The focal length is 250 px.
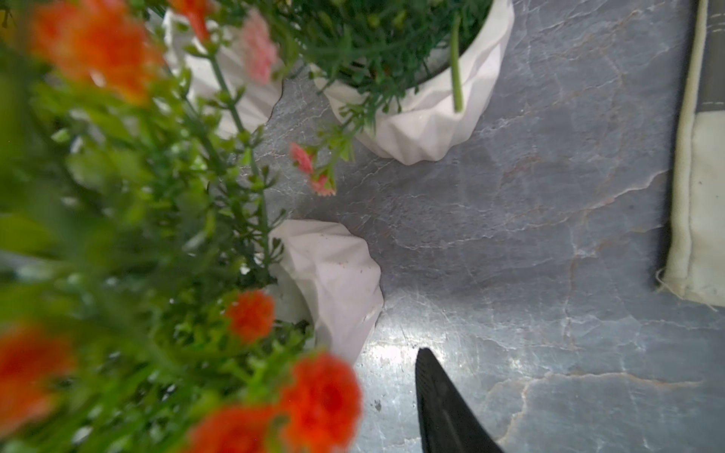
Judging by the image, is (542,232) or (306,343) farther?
(542,232)

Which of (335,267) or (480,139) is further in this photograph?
(480,139)

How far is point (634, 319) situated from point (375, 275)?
0.455 feet

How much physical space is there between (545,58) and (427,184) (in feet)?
0.307

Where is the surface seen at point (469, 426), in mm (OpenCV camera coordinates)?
(25, 46, 61)

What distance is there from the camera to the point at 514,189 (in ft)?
0.494

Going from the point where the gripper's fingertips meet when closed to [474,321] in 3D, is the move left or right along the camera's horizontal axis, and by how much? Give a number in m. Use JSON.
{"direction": "right", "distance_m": 0.067}

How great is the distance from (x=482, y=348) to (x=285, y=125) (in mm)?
197

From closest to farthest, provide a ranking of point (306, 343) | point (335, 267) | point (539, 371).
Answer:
point (306, 343) < point (335, 267) < point (539, 371)

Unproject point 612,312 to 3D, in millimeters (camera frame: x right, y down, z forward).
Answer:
(134, 47, 137)

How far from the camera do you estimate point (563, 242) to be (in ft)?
0.470

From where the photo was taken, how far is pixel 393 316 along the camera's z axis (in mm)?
170

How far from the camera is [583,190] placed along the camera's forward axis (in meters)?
0.141

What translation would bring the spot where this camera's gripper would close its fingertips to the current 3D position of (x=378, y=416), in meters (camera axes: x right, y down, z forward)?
(0.009, 0.073, 0.076)

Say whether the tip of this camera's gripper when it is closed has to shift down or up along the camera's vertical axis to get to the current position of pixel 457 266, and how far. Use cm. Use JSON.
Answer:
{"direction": "up", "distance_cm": 2.4}

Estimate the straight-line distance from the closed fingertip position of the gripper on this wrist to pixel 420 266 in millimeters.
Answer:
82

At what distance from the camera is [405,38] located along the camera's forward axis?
63 mm

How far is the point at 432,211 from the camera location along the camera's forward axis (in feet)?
0.536

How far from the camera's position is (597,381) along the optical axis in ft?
0.453

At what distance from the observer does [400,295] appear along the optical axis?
0.552 ft

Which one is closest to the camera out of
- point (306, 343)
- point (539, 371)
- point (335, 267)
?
point (306, 343)

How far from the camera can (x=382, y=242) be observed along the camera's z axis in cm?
17.2

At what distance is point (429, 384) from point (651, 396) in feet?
0.483

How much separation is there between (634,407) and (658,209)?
0.098 metres

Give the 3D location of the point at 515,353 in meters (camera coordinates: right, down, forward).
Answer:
(0.089, 0.073, 0.149)

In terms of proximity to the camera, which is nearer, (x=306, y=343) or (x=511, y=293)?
(x=306, y=343)
